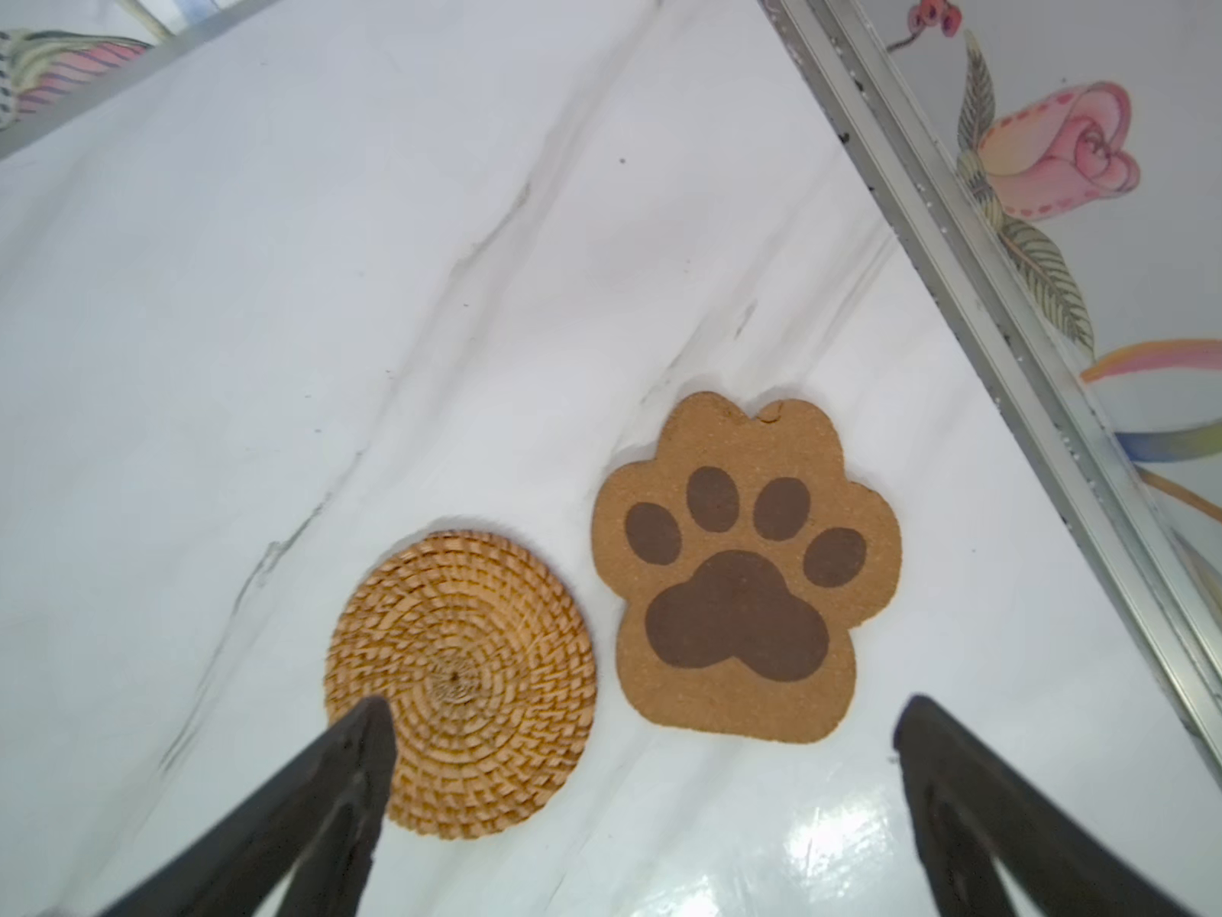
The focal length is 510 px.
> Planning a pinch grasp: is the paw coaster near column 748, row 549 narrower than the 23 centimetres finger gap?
Yes
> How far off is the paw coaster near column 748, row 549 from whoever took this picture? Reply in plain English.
Measured from the camera, the paw coaster near column 748, row 549 is 19.7 centimetres away.
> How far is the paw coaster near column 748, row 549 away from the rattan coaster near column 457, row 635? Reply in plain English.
The vector from the paw coaster near column 748, row 549 to the rattan coaster near column 457, row 635 has a length of 11.8 centimetres.
